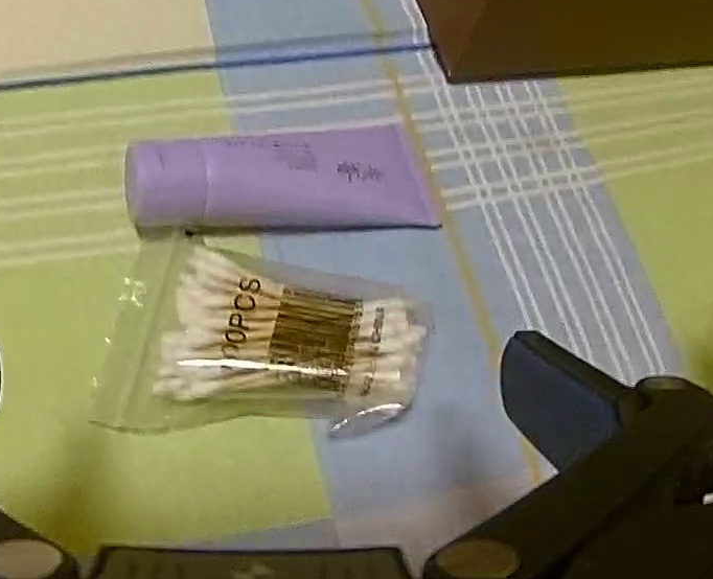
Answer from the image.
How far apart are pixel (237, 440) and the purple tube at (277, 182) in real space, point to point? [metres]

0.086 m

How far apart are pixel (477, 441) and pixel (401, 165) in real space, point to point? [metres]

0.105 m

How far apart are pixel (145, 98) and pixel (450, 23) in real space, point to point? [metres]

0.125 m

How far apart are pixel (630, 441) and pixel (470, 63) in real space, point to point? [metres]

0.243 m

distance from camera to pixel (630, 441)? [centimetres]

8.7 cm

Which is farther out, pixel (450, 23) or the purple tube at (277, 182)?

pixel (450, 23)

